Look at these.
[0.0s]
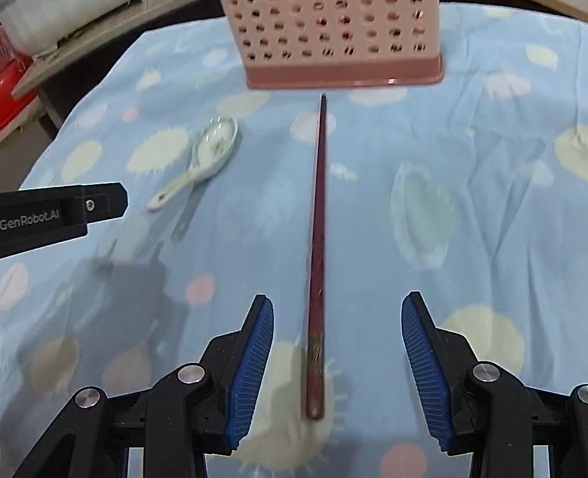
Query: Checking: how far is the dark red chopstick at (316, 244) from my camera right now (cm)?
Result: 19.7 cm.
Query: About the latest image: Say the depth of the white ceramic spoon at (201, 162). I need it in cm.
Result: 26.2 cm.
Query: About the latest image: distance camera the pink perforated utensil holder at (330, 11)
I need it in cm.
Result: 23.8 cm.
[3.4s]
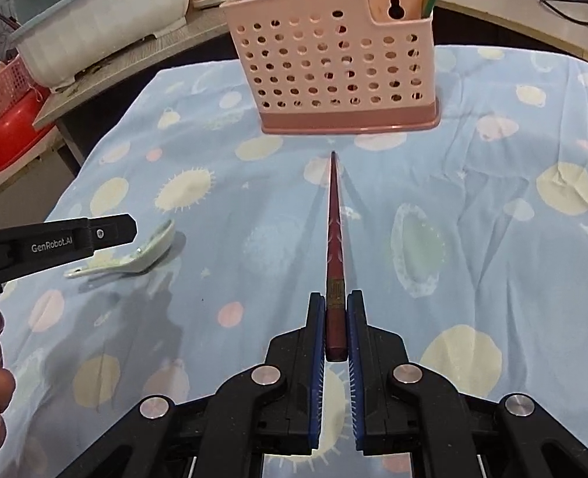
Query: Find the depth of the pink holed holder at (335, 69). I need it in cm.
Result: 28.9 cm.
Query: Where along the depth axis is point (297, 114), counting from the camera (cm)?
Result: 34.3 cm.
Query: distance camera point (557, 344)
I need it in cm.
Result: 15.5 cm.
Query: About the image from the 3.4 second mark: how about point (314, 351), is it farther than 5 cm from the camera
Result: Yes.
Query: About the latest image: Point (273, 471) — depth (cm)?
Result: 16.1 cm.
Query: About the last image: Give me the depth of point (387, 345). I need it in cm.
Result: 9.1 cm.
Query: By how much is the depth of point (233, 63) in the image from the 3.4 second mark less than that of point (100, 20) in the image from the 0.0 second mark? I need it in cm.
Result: 8.5 cm.
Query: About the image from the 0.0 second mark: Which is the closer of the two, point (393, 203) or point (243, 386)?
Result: Point (243, 386).
